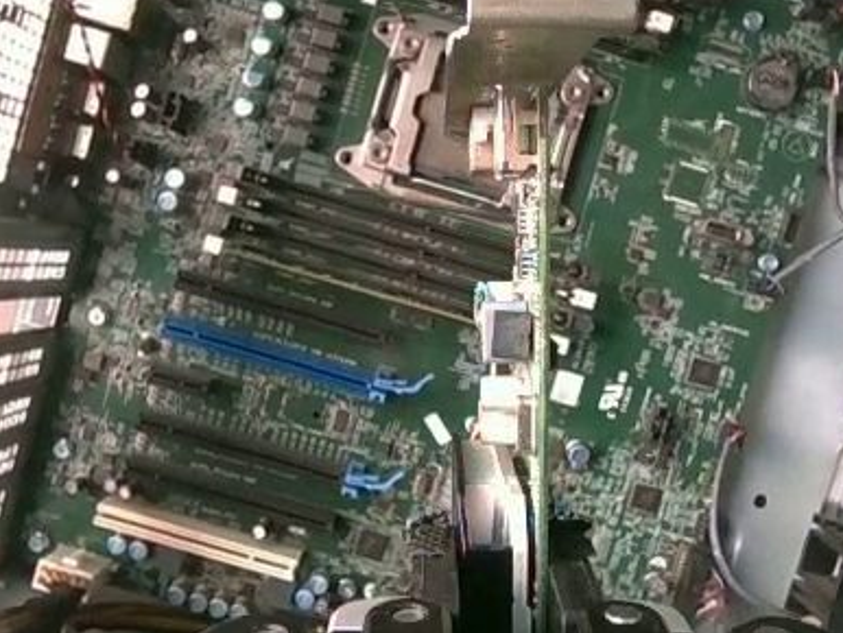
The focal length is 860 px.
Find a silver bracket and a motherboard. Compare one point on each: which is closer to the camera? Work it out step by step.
Silver bracket: at (536, 9), depth ~ 11.8 cm
Motherboard: at (304, 254), depth ~ 35.6 cm
Compare the depths: 11.8 < 35.6
Closer: silver bracket
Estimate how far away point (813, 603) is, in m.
0.307
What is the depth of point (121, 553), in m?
0.361
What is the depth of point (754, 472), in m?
0.379
